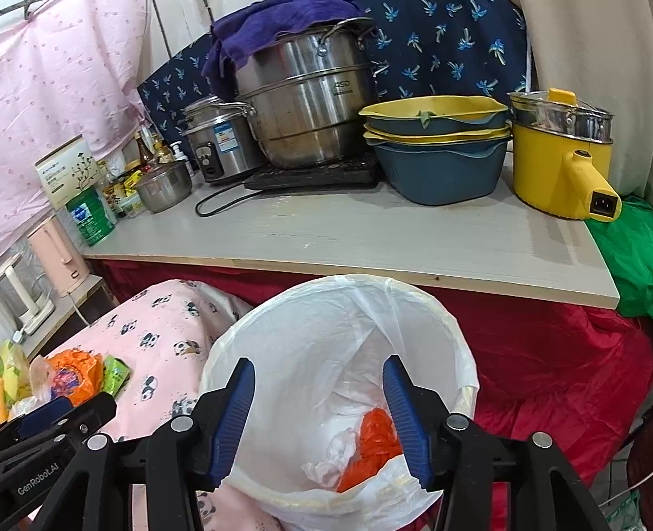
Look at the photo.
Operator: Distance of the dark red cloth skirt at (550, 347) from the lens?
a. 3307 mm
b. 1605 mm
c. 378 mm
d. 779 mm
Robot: c
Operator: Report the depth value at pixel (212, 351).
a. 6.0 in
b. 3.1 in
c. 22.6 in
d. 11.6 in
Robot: d
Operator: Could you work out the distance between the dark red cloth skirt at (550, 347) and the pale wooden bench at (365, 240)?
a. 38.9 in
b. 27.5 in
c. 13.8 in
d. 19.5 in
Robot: c
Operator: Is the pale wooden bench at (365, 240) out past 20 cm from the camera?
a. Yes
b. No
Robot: a
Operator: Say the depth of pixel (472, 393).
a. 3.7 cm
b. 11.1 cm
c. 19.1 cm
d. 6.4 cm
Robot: c
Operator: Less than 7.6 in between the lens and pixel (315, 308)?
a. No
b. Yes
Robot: a
